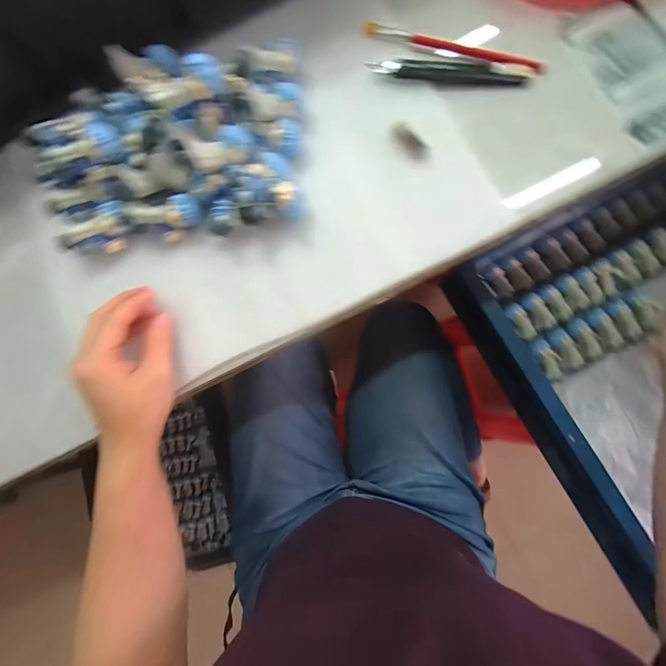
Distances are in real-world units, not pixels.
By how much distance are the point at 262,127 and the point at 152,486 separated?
0.313m

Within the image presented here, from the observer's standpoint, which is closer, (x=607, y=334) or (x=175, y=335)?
(x=175, y=335)

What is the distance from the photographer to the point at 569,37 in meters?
0.295

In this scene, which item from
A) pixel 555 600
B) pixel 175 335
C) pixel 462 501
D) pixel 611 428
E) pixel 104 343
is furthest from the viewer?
pixel 555 600

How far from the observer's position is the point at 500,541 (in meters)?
0.861

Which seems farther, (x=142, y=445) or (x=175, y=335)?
(x=175, y=335)

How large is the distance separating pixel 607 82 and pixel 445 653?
45.6cm

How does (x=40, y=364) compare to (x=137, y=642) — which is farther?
(x=40, y=364)

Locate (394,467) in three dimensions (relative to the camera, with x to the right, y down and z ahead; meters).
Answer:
(0.081, 0.179, 0.428)

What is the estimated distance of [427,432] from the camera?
0.426 m

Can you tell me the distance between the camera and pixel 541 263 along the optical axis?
0.473m

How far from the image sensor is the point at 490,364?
1.641ft

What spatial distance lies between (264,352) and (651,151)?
0.370 m

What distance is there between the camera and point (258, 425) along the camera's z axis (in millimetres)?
425

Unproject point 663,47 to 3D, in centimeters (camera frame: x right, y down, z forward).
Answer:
(29.2, -25.2, 28.4)

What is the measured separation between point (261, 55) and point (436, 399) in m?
0.428

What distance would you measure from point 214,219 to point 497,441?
2.984ft

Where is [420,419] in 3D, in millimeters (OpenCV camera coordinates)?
(117, 117, 431)

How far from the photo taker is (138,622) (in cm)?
25.3

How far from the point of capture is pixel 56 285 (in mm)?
303

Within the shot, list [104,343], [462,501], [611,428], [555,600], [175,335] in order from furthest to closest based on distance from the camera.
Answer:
[555,600] → [611,428] → [462,501] → [175,335] → [104,343]

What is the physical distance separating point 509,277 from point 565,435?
0.758 feet

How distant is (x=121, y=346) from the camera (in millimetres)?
245
